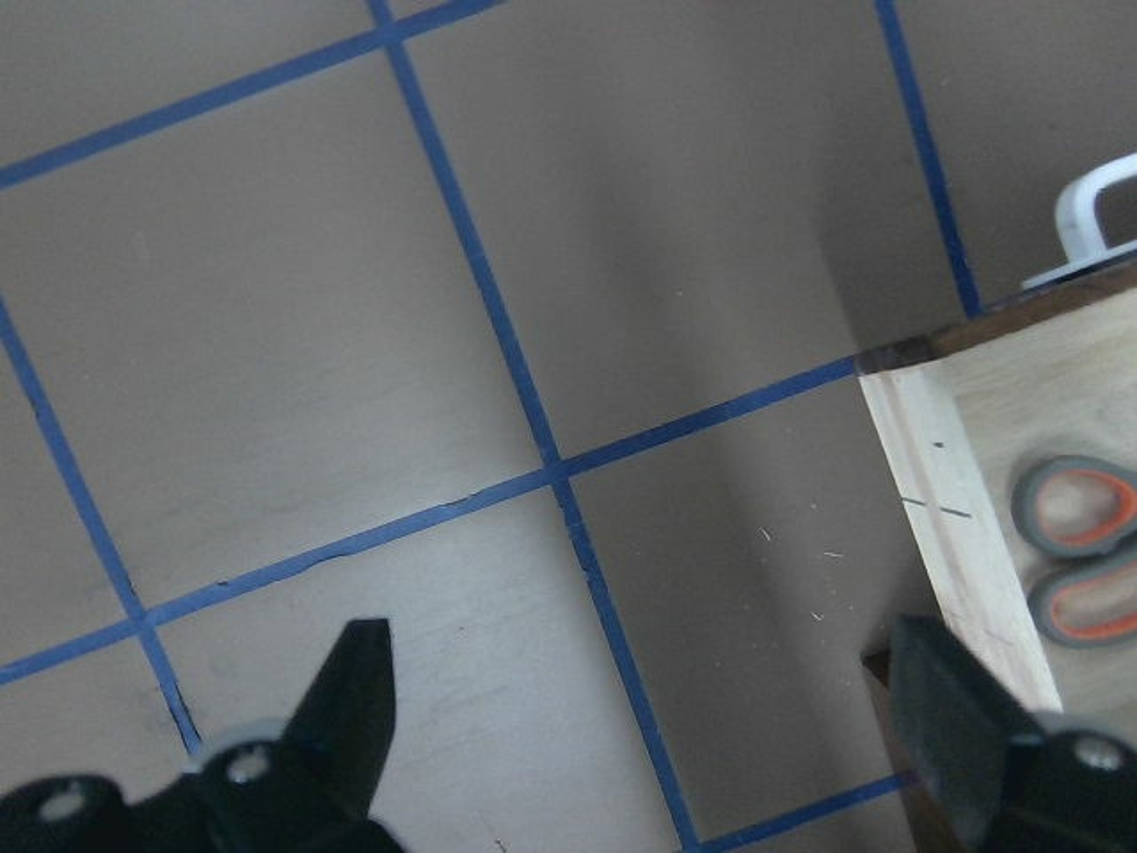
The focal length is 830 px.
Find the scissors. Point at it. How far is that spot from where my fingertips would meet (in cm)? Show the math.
Where the fingertips would meet: pixel (643, 626), depth ≈ 15.9 cm
Scissors: pixel (1075, 502), depth ≈ 33.5 cm
Forward = object depth − fingertip depth = 33.5 − 15.9 = 17.6 cm
Right of the fingertips ≈ 18.7 cm
Down from the fingertips ≈ -0.7 cm
Total distance = √(forward² + right² + down²) = √(17.6² + 18.7² + (-0.7)²) = 25.7 cm
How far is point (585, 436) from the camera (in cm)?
44.2
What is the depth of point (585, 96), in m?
0.421
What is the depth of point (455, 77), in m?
0.418
